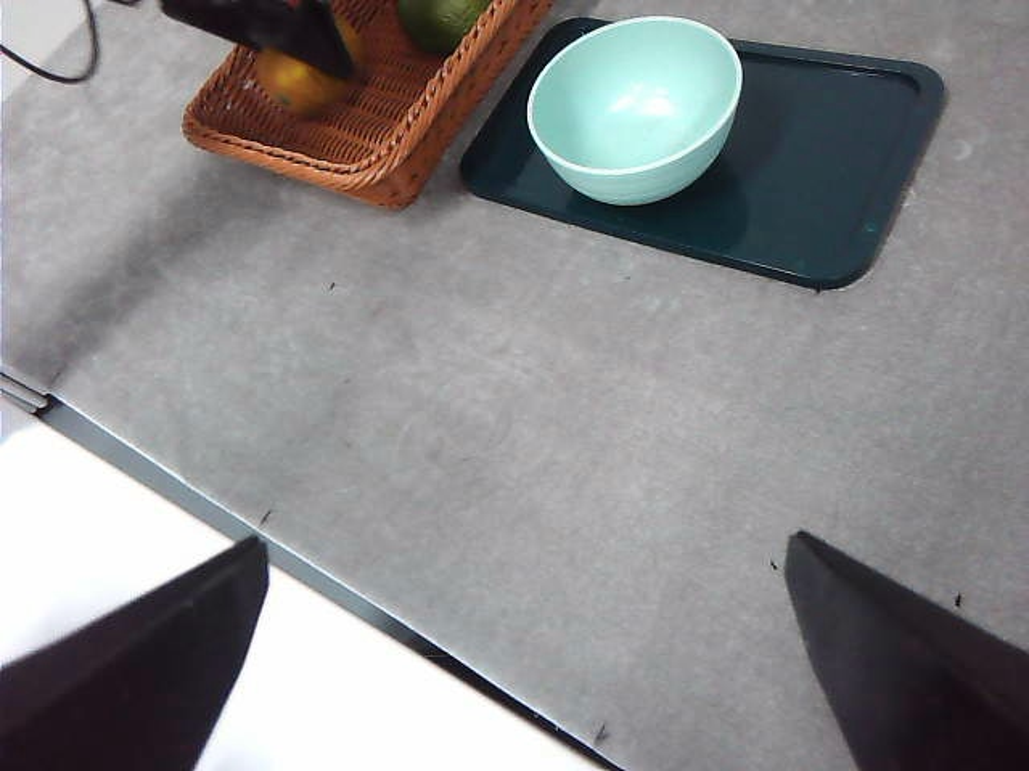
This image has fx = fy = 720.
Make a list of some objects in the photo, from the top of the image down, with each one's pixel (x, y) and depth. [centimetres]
1. orange fruit: [298, 87], 50.2 cm
2. mint green bowl: [632, 111], 46.1 cm
3. brown wicker basket: [380, 145], 50.9 cm
4. dark green tray: [809, 179], 41.7 cm

